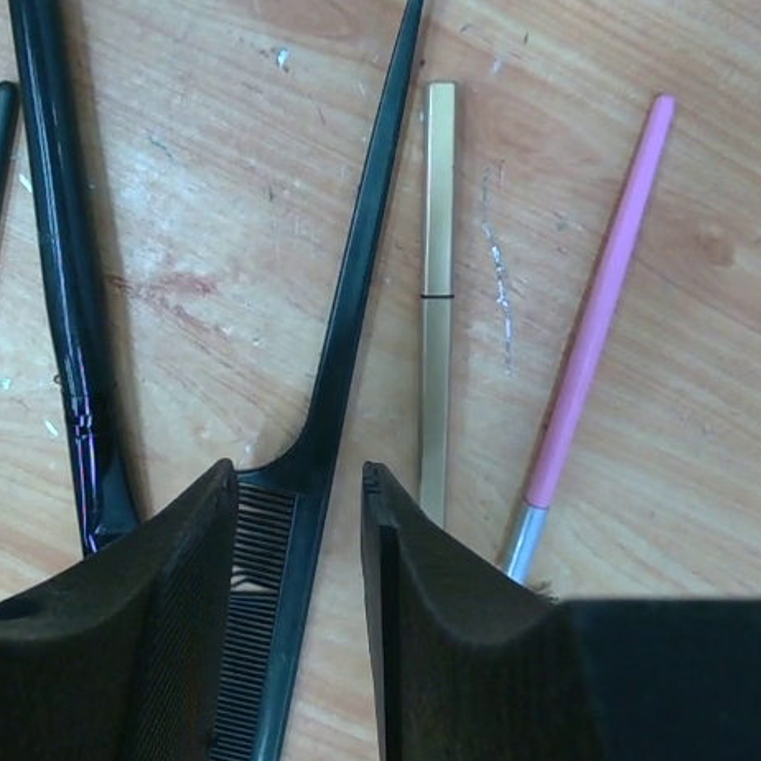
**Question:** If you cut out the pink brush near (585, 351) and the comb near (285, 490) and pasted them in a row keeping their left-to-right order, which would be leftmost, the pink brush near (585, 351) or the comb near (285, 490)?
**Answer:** the comb

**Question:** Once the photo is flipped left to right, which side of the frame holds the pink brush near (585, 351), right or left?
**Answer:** left

